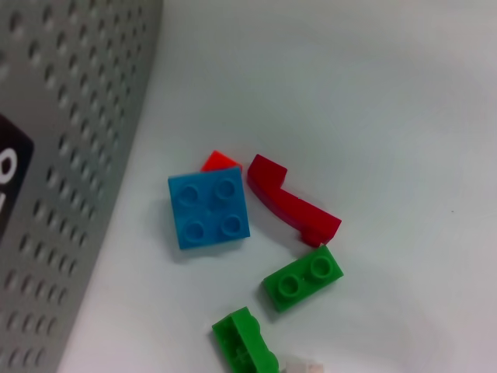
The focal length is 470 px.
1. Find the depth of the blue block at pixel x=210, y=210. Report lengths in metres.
0.198 metres
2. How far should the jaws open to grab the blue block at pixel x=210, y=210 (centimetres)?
3.0 centimetres
